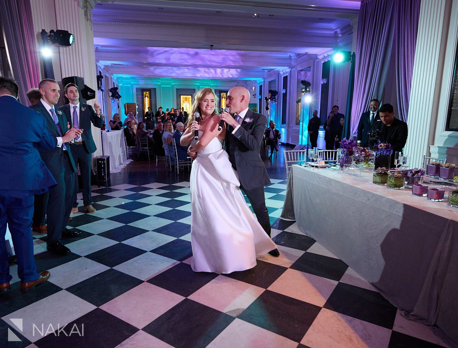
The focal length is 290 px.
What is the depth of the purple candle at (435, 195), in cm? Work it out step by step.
Endpoints: (427, 194), (444, 194)
Actual size ≈ 12.5 cm
Size in pixels = 444 − 427 = 17 px
Distance from the camera = focal length × actual size ÷ size in pixels = 290 × 12.5 ÷ 17 = 213.2 cm
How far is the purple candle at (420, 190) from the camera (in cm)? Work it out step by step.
Endpoints: (411, 189), (427, 189)
Actual size ≈ 12.2 cm
Size in pixels = 427 − 411 = 16 px
Distance from the camera = focal length × actual size ÷ size in pixels = 290 × 12.2 ÷ 16 = 221.1 cm
